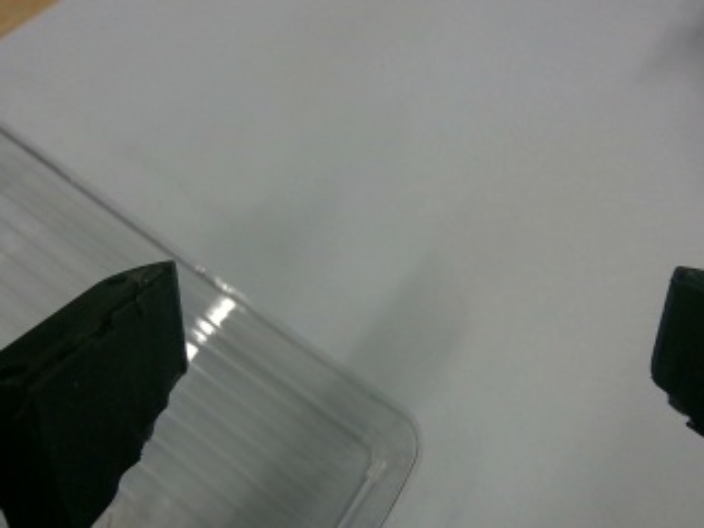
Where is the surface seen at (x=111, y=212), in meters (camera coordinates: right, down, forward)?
(-0.118, -0.025, 0.240)

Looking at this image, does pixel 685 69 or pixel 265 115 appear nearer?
pixel 265 115

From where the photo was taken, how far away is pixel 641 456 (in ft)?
0.678

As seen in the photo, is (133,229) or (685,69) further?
(685,69)

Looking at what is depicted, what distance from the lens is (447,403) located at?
0.211m

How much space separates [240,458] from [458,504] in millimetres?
92

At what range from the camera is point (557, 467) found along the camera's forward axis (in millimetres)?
203

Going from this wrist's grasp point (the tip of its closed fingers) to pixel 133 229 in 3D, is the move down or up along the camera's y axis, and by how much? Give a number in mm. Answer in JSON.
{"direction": "up", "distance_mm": 24}

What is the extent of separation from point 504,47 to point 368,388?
0.782 feet

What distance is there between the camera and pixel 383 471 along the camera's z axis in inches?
7.80

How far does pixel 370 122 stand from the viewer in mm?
275

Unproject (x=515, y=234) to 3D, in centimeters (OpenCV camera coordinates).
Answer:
(8.7, -1.6, 25.0)

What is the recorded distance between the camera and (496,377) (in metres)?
0.218

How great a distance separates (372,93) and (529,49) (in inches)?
4.51

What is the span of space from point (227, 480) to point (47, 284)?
12.1 cm

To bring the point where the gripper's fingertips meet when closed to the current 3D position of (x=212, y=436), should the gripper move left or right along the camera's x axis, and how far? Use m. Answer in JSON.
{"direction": "left", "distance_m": 0.072}

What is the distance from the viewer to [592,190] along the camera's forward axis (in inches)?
10.43

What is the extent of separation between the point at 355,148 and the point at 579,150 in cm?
13.3

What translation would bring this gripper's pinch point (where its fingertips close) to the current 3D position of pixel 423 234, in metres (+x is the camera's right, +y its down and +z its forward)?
(0.022, -0.023, 0.134)

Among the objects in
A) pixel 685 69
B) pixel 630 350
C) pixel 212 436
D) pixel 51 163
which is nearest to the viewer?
pixel 212 436

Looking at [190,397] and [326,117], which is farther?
[326,117]

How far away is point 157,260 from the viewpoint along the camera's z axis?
0.231 metres

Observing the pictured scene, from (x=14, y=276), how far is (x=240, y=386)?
116mm

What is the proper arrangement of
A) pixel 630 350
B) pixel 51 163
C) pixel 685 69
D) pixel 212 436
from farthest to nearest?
pixel 685 69 > pixel 51 163 > pixel 630 350 > pixel 212 436

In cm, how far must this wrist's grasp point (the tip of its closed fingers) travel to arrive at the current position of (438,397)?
11.5

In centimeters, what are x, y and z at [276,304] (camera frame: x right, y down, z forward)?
(-3.5, 1.9, 22.6)

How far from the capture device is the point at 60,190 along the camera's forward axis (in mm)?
243
